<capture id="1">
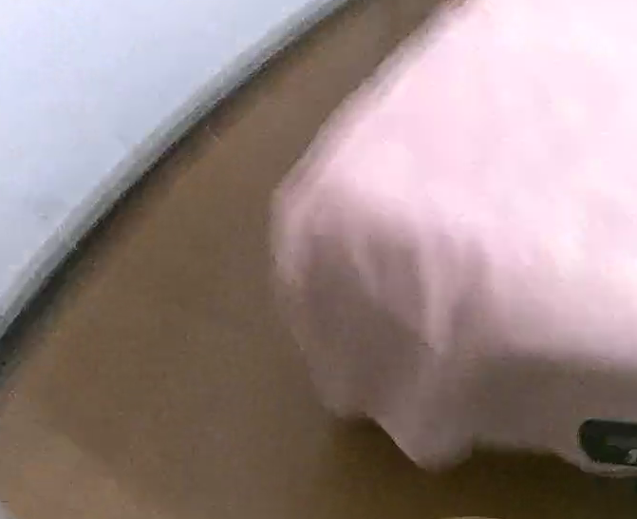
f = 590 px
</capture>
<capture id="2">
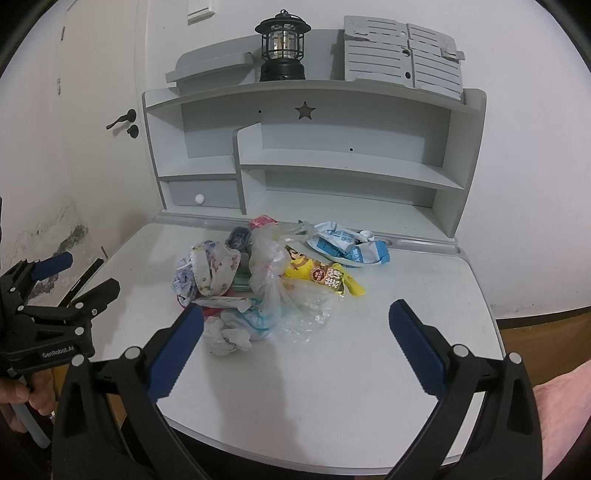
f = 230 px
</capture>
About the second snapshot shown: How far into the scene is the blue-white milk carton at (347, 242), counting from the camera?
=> Roughly 0.362 meters from the viewpoint.
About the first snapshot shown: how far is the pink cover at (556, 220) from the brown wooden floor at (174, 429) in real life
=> Looks like 0.606 meters.
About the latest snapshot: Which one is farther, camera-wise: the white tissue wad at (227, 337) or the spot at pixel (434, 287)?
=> Probably the spot at pixel (434, 287).
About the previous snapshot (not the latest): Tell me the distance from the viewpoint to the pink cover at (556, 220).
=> The pink cover at (556, 220) sits about 0.556 meters away.
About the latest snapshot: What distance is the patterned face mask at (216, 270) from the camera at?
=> Roughly 0.308 meters from the viewpoint.
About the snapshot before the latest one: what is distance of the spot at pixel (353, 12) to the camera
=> That's 2.207 meters.
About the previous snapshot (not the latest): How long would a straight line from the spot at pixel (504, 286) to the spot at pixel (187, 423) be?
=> I get 0.544 meters.
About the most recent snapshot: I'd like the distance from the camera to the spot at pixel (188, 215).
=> Estimated at 0.525 meters.
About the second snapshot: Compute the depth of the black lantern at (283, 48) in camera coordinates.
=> I'd estimate 0.313 meters.
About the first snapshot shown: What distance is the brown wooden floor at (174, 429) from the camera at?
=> Its depth is about 0.831 meters.
